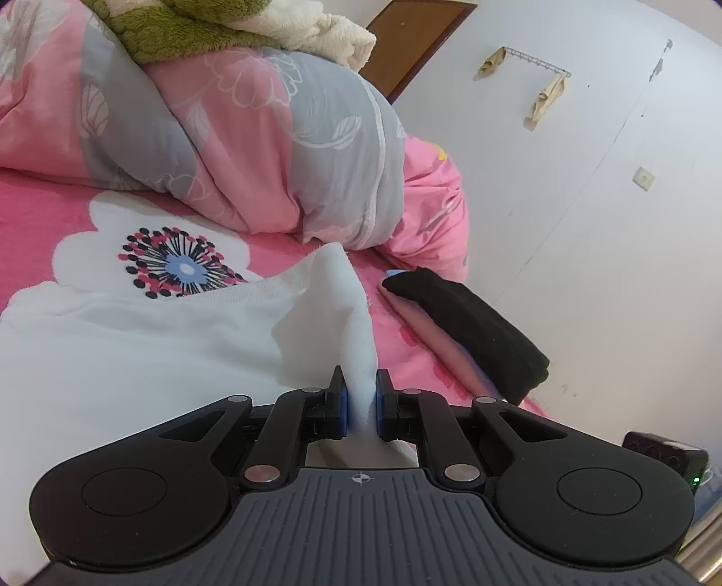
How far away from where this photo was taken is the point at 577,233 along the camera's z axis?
1184 millimetres

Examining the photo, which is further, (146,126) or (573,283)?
(573,283)

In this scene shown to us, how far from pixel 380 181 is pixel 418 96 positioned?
163.7 cm

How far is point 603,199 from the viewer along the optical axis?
111.8 centimetres

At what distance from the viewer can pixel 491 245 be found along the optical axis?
1.416 meters

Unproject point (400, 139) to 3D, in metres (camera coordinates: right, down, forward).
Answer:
(0.059, -0.242, 0.482)

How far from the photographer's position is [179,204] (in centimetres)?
34.7

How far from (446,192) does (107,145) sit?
595mm

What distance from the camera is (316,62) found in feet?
1.192

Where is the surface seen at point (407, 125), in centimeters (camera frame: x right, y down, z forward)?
(26.1, -98.9, 176.6)

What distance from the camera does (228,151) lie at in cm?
31.4

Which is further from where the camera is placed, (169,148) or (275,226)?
(275,226)

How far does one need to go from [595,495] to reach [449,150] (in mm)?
1778

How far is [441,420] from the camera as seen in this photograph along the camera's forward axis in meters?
0.085

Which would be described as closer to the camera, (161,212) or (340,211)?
(161,212)

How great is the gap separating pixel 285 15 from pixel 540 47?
1.815 meters

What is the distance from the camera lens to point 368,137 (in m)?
0.424

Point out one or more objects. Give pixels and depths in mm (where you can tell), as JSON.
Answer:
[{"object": "white garment", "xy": [135, 342], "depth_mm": 148}, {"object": "black cloth", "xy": [469, 325], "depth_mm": 484}, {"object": "pink bed", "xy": [40, 211]}]
